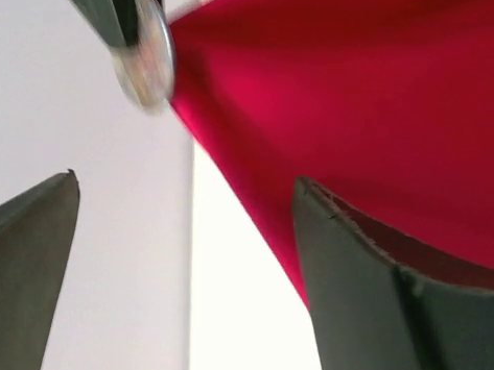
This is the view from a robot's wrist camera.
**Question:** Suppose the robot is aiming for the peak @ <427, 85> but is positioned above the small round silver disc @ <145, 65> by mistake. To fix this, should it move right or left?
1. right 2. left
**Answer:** 1.

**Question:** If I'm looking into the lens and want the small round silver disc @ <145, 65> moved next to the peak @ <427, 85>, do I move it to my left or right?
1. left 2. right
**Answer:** 1.

